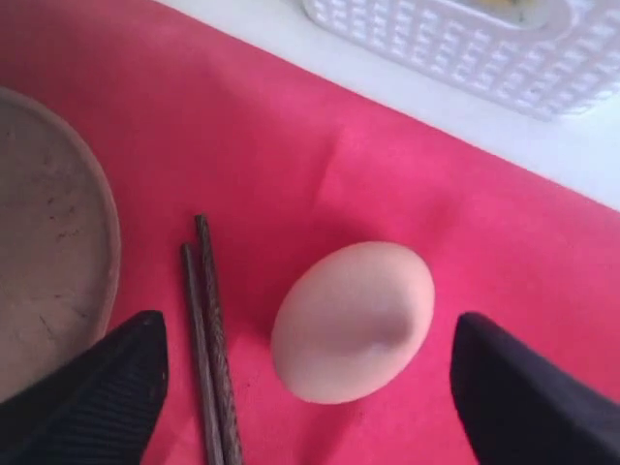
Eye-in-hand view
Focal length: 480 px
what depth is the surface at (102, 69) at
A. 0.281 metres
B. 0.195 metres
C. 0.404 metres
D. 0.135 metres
B. 0.195 metres

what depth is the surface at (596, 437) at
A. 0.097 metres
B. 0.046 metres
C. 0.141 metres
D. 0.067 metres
D. 0.067 metres

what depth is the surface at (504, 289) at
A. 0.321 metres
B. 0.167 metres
B. 0.167 metres

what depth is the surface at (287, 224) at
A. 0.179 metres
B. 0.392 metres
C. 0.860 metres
A. 0.179 metres

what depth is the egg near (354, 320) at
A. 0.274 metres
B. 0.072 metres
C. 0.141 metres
C. 0.141 metres

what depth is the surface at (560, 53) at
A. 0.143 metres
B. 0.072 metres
A. 0.143 metres

